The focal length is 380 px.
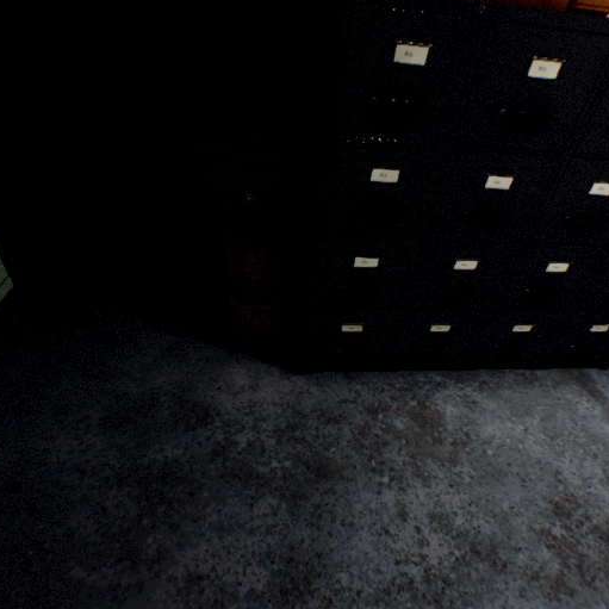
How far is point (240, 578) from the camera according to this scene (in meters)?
1.05

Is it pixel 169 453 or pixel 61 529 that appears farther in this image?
pixel 169 453

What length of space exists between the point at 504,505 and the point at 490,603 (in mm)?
334

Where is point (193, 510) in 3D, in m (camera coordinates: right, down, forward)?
(-0.36, 0.67, 1.20)

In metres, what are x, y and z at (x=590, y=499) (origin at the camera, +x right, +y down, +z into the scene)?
(1.04, 0.72, 1.34)

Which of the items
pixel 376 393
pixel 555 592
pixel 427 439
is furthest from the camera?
pixel 376 393

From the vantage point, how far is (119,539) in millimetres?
1111

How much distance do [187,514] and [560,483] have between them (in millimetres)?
1350

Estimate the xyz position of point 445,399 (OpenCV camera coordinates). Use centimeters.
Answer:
(63, 44, 167)

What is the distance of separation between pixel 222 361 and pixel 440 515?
3.52 feet

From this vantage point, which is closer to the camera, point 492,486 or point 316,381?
point 492,486

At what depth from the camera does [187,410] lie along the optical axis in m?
1.51

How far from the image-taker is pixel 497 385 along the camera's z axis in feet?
5.82

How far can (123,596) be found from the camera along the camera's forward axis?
3.27 feet

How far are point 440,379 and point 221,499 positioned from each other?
1.10 meters

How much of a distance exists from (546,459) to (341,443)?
2.68ft

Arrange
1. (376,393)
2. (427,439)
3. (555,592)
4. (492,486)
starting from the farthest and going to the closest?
(376,393)
(427,439)
(492,486)
(555,592)

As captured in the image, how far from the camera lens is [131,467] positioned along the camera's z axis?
51.0 inches

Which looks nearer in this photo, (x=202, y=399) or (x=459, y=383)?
(x=202, y=399)

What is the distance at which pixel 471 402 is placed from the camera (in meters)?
1.67

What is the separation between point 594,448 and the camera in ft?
5.00

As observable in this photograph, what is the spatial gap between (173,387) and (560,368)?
1883mm

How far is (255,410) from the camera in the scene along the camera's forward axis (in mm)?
1538
